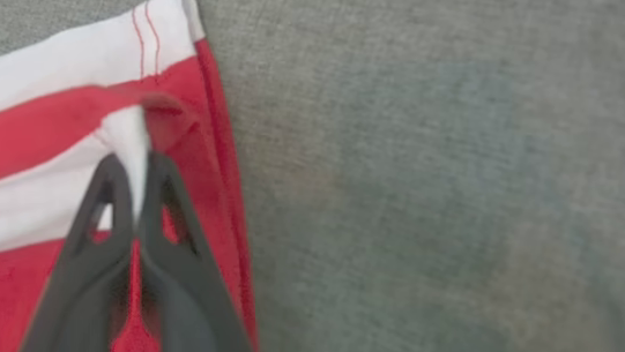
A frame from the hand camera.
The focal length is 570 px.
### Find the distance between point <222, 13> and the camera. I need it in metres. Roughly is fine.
From the viewpoint of this photo, point <222, 13> is 0.16 metres away.

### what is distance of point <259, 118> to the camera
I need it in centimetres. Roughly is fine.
Point <259, 118> lies at roughly 15 centimetres from the camera.

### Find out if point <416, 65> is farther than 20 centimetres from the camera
No

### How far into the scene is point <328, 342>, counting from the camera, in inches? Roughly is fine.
The camera sees point <328, 342> at a depth of 6 inches.

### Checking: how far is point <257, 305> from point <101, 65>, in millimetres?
Measured in 3D, the distance from point <257, 305> to point <101, 65> is 84 millimetres.

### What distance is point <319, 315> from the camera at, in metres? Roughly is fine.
Measured from the camera, point <319, 315> is 0.14 metres away.

